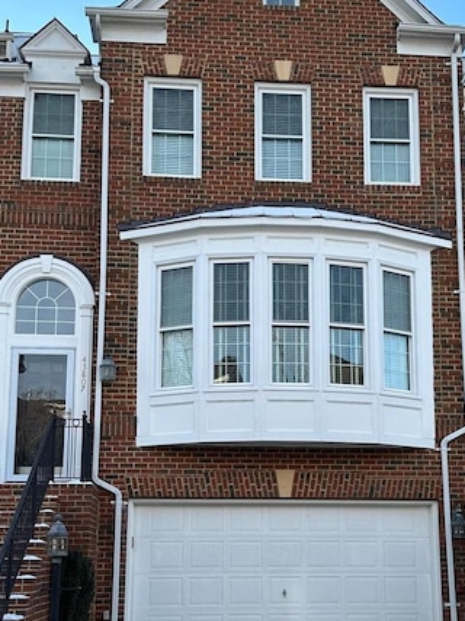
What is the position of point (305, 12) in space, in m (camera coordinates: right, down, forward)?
(1.26, -4.95, 14.66)

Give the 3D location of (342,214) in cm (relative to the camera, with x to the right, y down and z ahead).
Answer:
(168, -144, 1289)

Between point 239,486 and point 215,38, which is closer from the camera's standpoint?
point 239,486

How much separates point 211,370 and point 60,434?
2668 millimetres

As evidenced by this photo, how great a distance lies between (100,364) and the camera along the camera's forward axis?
41.5 ft

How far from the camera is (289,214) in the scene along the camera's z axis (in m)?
12.6

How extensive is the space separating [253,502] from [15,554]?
4.08 metres

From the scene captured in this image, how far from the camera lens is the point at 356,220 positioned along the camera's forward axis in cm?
1272

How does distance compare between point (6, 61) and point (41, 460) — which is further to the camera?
point (6, 61)

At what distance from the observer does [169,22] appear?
14431 mm

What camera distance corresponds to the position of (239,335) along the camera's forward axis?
12.4 meters

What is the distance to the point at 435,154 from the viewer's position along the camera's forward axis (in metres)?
14.1

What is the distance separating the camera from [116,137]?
1385 cm

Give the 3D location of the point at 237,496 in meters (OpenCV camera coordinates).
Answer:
(0.07, 2.78, 12.17)

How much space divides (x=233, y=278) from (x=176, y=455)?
280 centimetres

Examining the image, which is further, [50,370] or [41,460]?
[50,370]

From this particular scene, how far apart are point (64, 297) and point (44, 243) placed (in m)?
0.94

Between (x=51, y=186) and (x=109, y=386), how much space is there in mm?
3756

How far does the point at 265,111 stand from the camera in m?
14.3

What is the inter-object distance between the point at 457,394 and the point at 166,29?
7.62 m

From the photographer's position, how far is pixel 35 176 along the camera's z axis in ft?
47.5
